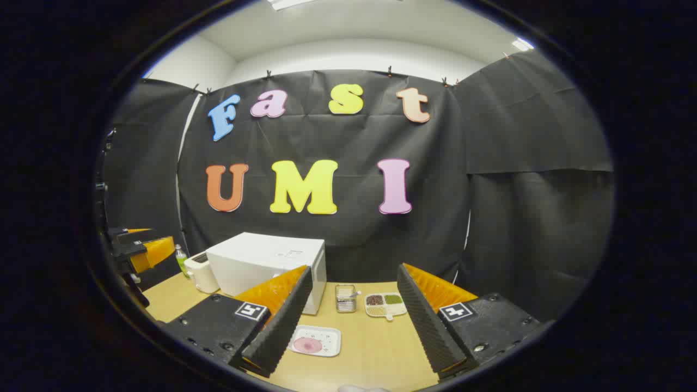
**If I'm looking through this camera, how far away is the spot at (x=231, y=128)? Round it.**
80 cm

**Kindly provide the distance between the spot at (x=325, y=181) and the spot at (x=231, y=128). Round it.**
72 cm

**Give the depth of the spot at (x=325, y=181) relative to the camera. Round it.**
88 cm

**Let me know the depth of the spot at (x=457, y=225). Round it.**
85 cm

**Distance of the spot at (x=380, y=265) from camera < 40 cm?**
no

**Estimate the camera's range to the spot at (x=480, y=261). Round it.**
69 cm

